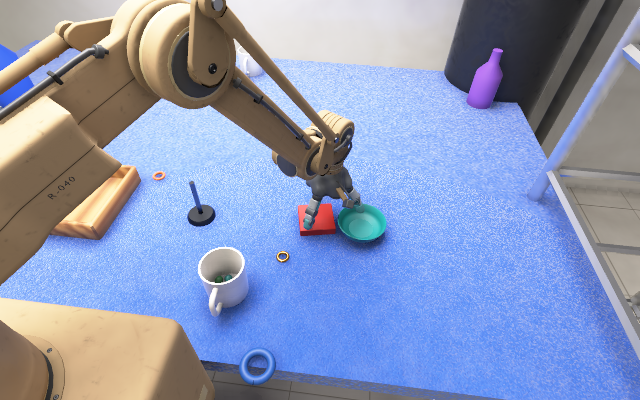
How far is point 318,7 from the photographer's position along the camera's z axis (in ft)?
5.476

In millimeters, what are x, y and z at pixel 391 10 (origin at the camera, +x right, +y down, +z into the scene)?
(323, -857, 1643)

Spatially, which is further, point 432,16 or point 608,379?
point 432,16

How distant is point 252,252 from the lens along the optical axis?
0.859m

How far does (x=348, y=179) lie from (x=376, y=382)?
1.383 ft

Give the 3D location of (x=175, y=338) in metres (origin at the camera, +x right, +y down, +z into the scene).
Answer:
(-0.186, 0.179, 0.469)

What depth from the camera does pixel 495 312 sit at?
0.766 metres

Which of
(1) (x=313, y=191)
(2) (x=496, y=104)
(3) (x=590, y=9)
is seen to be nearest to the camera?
(1) (x=313, y=191)

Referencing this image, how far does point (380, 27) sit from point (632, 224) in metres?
1.760

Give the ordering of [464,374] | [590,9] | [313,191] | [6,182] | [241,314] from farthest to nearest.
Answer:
[590,9]
[313,191]
[241,314]
[464,374]
[6,182]

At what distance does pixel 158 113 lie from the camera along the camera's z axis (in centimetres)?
126.8

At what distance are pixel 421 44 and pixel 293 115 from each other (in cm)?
85.6

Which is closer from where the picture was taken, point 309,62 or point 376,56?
point 309,62

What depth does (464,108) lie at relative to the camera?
134.5cm

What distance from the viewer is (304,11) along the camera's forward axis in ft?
5.538

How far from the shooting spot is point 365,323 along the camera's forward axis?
0.742m

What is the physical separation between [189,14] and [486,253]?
2.647 ft

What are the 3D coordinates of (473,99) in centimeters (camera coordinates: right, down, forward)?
(56.5, -37.0, 133.7)

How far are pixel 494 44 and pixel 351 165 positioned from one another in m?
0.698

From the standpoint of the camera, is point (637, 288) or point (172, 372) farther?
point (637, 288)

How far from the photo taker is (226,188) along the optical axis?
3.316 feet

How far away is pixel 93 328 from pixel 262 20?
64.23 inches

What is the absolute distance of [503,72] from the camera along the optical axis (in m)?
1.310
